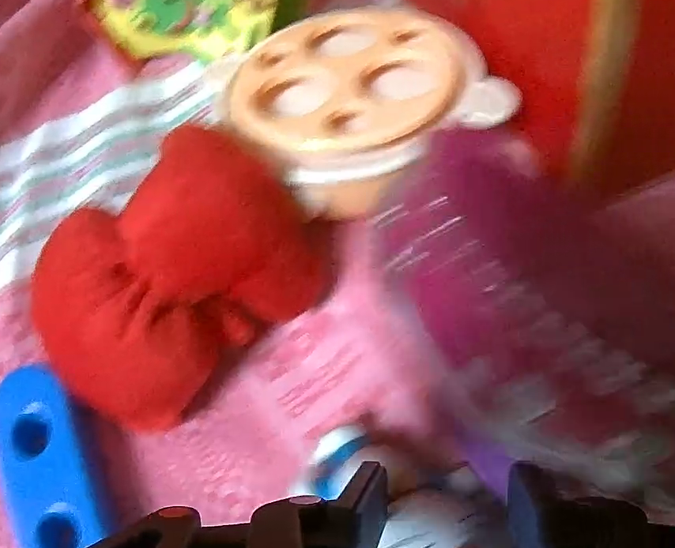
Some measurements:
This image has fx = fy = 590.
<question>How far is the spot at pixel column 57, row 459 located from the spot at pixel column 189, row 496, in inches? A rough figure will do. Tell me briefly.</question>
<answer>About 2 in.</answer>
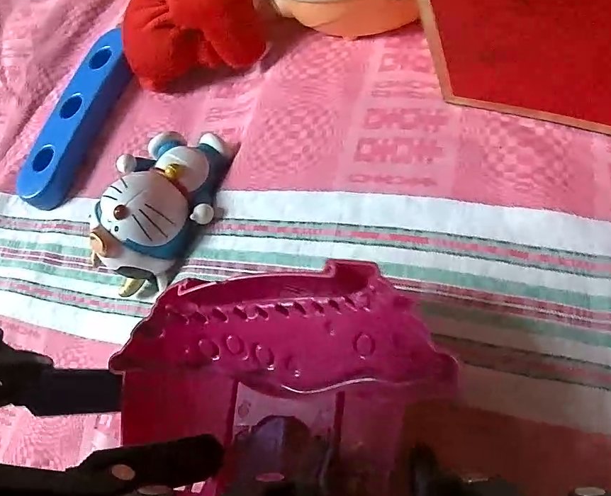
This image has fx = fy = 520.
<question>How far is the spot at pixel column 229, row 346 located from the spot at pixel column 369, row 224, in inches? A rough figure will do. Tell me briefly.</question>
<answer>About 3 in.</answer>
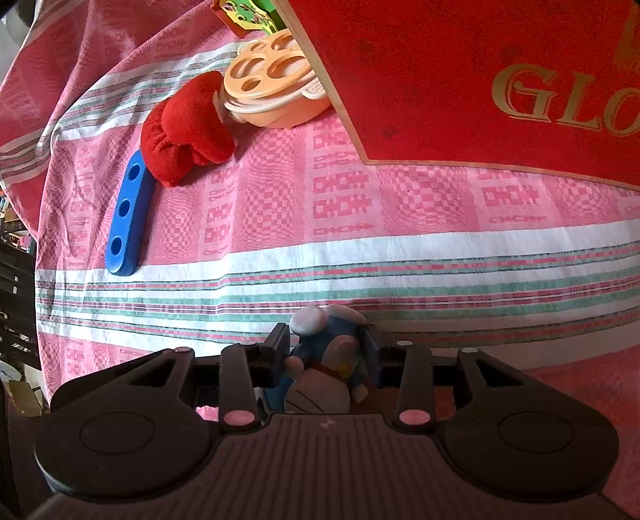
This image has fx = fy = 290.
<question>How far is the spot at pixel column 197, row 84 located from the spot at pixel column 570, row 218, in inches? A rough figure will do. Tell me briefly.</question>
<answer>About 12 in.</answer>
